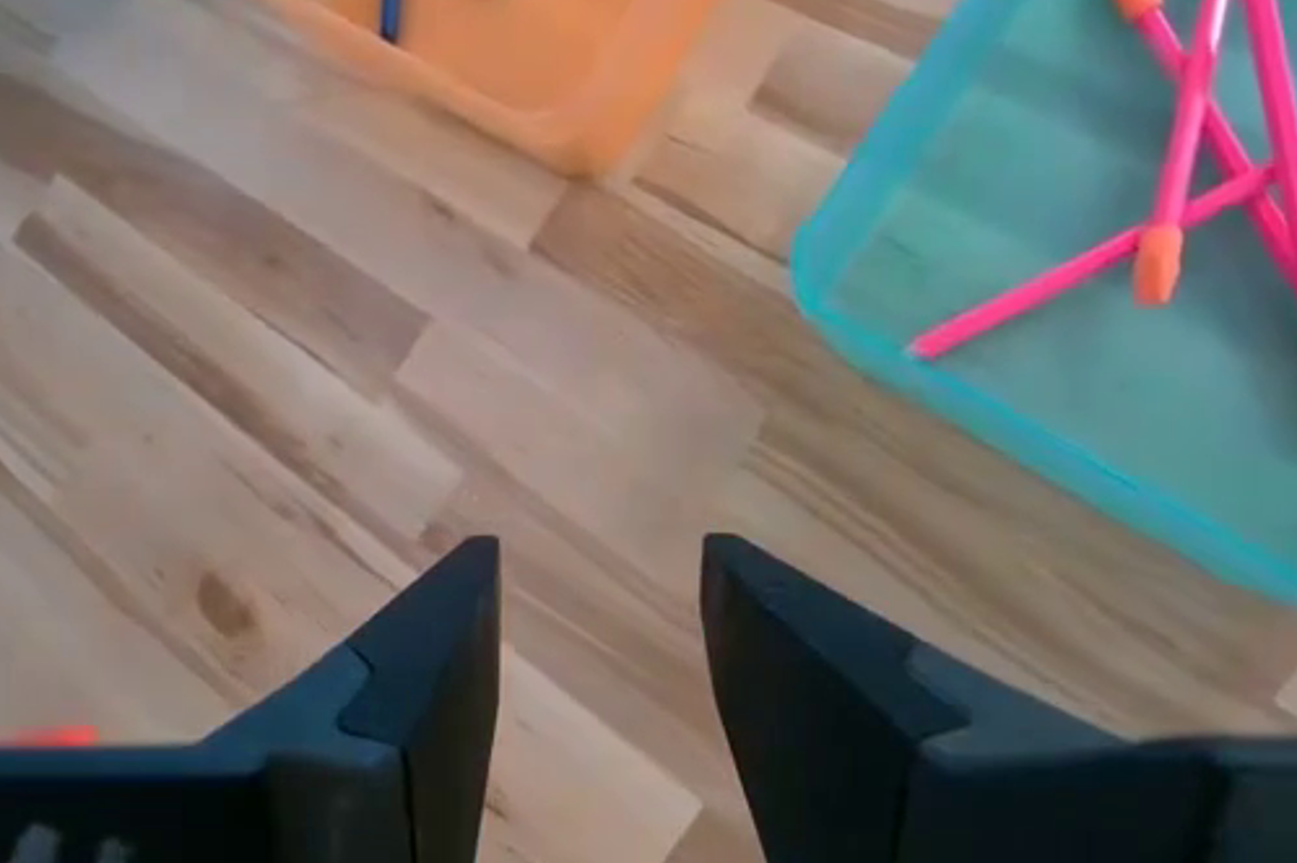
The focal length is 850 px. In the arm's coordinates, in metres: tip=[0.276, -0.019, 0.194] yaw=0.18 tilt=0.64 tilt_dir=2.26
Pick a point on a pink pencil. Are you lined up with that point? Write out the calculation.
Pink pencil: at (1030, 295)
Going straight down, the gripper lands at: (760, 578)
Offset right in the picture ≈ 0.095 m
Offset up in the picture ≈ 0.096 m
Picture right, in the arm's axes = (cos(yaw), sin(yaw)) = (cos(0.18), sin(0.18)) = (0.984, 0.179)
Picture up, in the arm's axes = (-sin(yaw), cos(yaw)) = (-0.179, 0.984)
Move = offset right · picture right + offset up · picture up = 0.095 · (0.984, 0.179) + 0.096 · (-0.179, 0.984) = (0.076, 0.111) m
Target = tip + move = (0.276, -0.019) + (0.076, 0.111) = (0.352, 0.092) m
Length of the move = √(0.076² + 0.111²) = 0.135 m
Lined up (within 0.02 m)? 0.135 ≥ 0.02, so no
